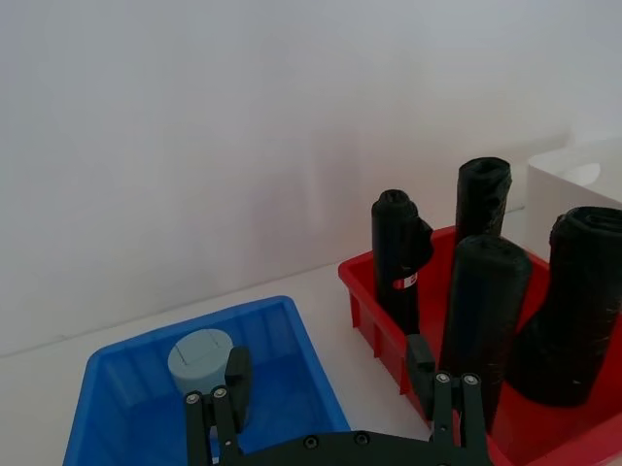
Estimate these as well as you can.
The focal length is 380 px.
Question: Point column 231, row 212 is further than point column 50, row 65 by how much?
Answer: 11 centimeters.

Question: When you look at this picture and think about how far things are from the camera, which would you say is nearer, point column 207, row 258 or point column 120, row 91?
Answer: Point column 120, row 91.

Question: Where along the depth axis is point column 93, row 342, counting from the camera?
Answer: 43 centimeters.

